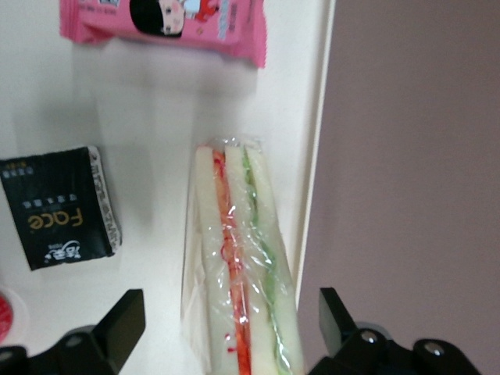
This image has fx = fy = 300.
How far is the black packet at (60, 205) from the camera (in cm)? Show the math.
Real size ≈ 6.9 cm
Opposite edges: (46, 154), (76, 262)
Apparent size = √((76 - 46)² + (262 - 154)²) = 112 px
Distance = focal length · real size / apparent size = 300 · 6.9 / 112 = 18.5 cm
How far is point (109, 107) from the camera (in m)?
0.203
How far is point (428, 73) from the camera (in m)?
0.227
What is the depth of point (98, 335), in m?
0.105
